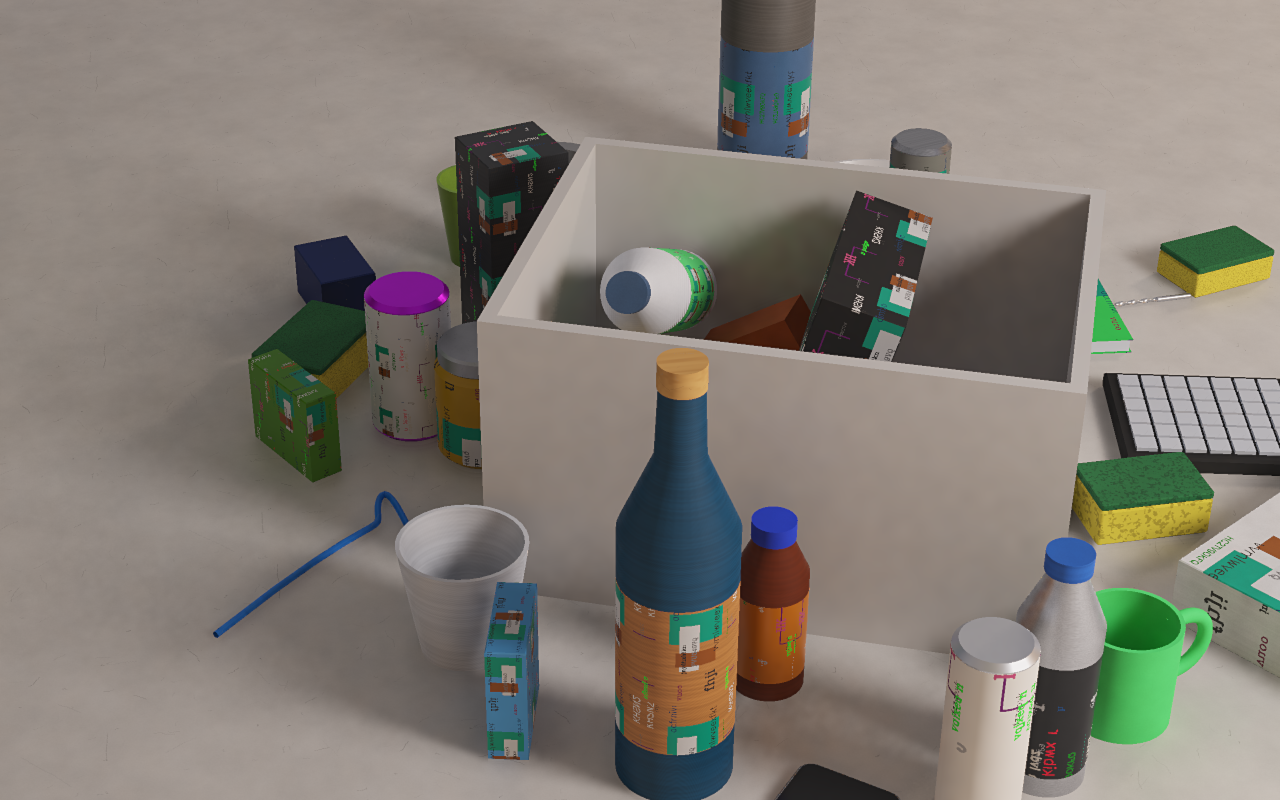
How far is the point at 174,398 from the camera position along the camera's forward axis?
5.804 ft

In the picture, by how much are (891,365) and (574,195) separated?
34.2 cm

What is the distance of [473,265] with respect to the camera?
5.909 ft

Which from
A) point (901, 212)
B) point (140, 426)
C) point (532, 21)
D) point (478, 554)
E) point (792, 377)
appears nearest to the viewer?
point (792, 377)

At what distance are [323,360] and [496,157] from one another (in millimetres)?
215

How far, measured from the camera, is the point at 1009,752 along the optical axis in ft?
4.272

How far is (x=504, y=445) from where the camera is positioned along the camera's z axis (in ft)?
4.867

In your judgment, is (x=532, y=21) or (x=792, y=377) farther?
(x=532, y=21)

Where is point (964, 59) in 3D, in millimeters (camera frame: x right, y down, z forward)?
(359, -376, 2390)

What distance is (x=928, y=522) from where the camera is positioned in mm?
1439

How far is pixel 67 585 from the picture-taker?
155.0 centimetres

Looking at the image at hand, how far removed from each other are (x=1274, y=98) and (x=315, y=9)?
1078 mm

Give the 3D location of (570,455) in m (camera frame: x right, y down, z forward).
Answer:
(-0.047, 0.038, 1.476)

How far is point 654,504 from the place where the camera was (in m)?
1.262

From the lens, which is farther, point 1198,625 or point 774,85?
point 774,85

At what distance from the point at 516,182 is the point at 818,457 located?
0.430 m

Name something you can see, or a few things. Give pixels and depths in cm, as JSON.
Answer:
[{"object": "bottle", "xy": [1063, 667], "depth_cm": 131.3}, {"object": "sponge", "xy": [1215, 261], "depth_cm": 192.4}]

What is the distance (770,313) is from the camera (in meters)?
1.666
